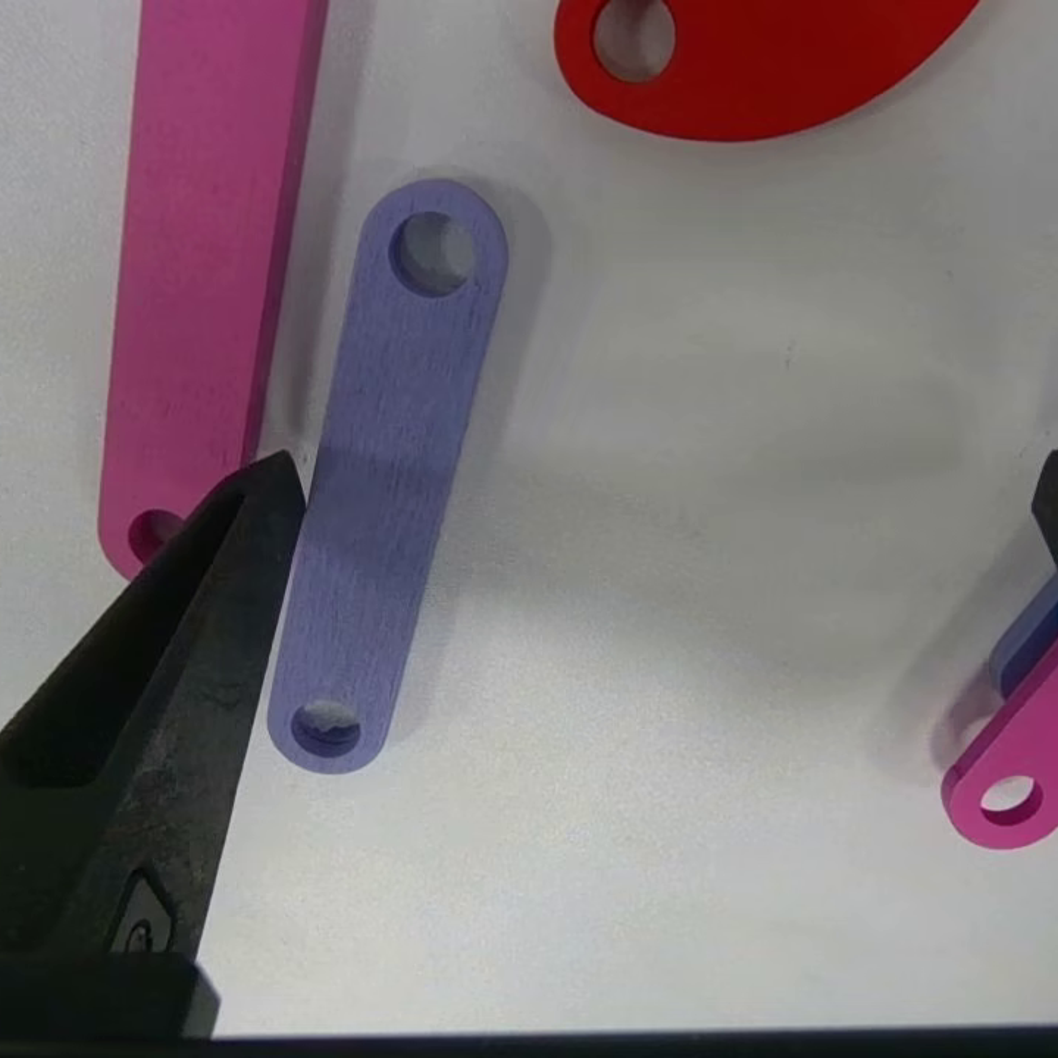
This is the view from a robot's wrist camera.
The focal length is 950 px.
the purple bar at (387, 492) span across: 2 cm
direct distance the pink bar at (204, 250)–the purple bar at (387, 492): 4 cm
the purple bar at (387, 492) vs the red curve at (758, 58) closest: the red curve
